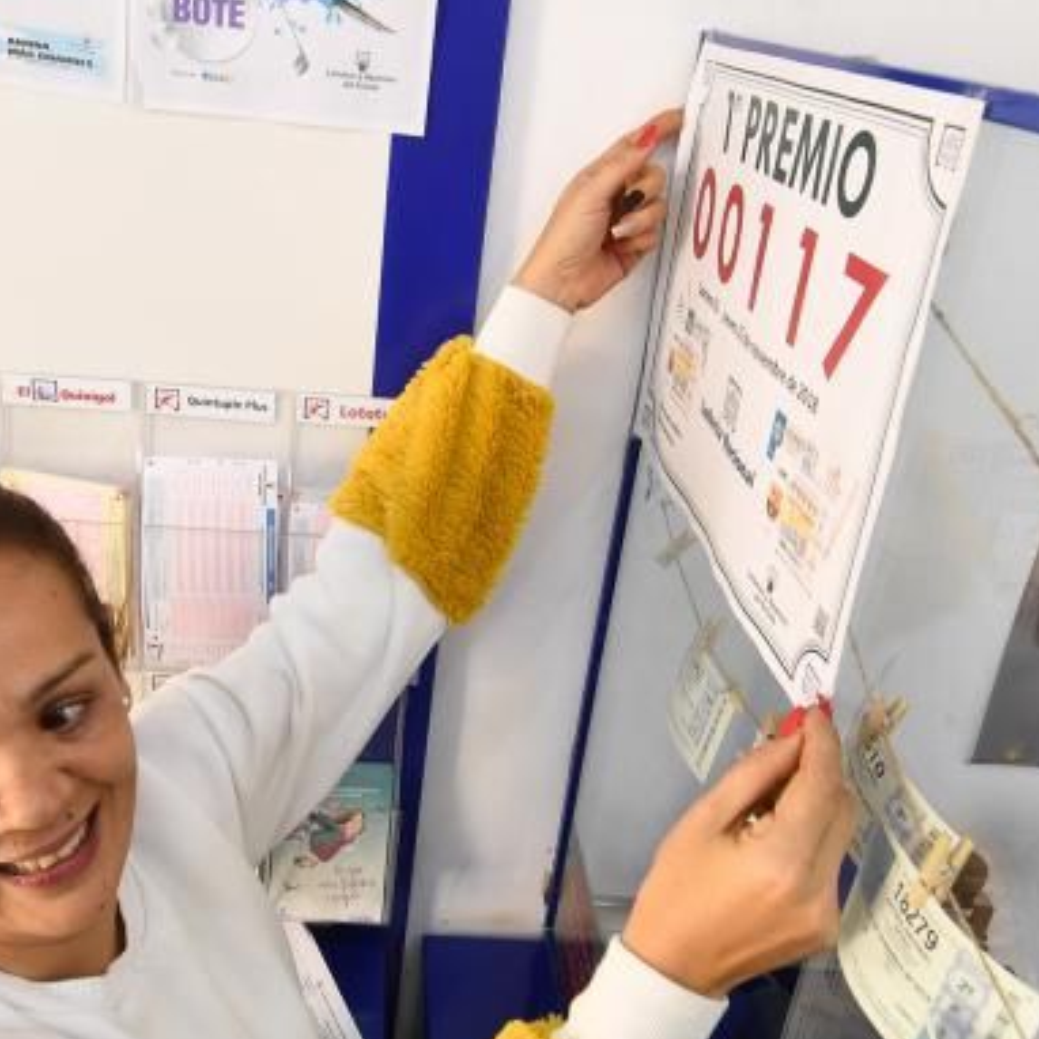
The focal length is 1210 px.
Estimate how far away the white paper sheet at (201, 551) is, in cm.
110.3
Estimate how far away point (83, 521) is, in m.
1.08
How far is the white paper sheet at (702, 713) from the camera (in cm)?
100.1
